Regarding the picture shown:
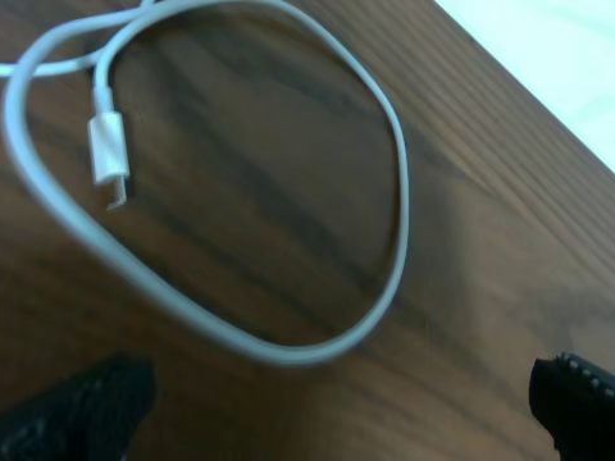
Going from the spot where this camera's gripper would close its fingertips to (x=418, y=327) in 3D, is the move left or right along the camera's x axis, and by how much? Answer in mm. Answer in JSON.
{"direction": "right", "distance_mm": 33}

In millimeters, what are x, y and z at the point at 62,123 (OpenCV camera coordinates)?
(-65, -28, 116)

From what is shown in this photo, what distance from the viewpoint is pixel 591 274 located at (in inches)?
7.60

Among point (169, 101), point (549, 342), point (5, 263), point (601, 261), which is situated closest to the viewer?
point (5, 263)

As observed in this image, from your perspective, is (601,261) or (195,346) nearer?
(195,346)

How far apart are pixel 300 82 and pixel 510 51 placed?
0.353ft

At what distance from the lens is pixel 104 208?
0.116 m

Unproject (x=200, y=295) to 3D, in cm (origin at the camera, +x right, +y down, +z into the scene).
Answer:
(-3.0, 1.8, 12.2)

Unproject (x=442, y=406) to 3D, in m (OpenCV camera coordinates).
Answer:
(0.049, 0.064, 0.146)

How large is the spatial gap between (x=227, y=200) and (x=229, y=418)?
0.063 m

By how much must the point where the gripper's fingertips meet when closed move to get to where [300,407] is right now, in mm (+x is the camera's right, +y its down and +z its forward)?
(-10, 20, 32)

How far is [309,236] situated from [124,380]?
2.78 inches

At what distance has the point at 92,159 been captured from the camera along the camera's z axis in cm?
11.7

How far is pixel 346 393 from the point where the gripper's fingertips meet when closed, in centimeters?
4.3

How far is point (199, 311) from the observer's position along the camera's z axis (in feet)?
0.396

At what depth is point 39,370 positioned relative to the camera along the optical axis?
0.104 meters

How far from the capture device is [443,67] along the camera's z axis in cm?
17.7

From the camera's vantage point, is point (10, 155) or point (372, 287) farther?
point (372, 287)

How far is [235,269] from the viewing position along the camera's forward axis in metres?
0.127

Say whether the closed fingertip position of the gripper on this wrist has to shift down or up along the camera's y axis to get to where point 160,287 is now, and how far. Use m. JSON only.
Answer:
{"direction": "up", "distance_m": 0.018}

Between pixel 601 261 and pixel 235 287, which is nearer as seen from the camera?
pixel 235 287

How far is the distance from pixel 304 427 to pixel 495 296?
0.094 metres

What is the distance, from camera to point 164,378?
0.114 meters

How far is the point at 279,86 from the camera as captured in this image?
14.4 cm

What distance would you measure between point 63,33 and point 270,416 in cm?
12.2

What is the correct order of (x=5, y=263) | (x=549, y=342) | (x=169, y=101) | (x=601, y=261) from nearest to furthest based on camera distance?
(x=5, y=263) → (x=169, y=101) → (x=549, y=342) → (x=601, y=261)
